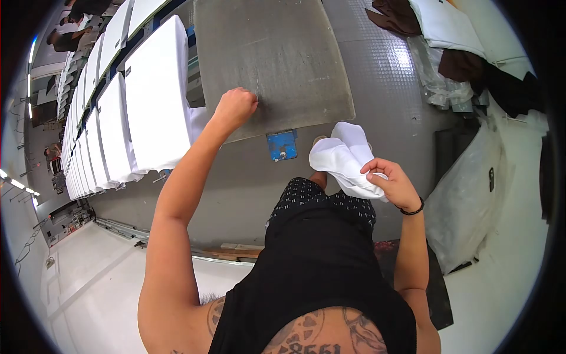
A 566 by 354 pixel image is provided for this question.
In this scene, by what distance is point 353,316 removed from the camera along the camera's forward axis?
147 mm

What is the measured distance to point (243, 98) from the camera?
13.77 inches

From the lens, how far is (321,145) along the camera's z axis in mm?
654

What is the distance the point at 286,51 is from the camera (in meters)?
0.380

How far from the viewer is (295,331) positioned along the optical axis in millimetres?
134

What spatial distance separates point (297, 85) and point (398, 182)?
31.9 cm

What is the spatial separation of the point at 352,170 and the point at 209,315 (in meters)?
0.441

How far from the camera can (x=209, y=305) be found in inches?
6.38

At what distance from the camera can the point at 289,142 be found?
18.41 inches

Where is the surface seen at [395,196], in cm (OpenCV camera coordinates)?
(22.3, 3.6, 29.1)

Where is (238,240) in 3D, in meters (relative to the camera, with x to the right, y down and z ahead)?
(-0.388, 0.624, 1.687)

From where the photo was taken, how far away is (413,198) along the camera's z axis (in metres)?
0.280

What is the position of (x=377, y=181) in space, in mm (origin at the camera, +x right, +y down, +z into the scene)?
(192, 9, 314)

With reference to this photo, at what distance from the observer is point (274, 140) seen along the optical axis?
47.6cm

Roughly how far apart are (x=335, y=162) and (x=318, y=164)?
0.360 feet
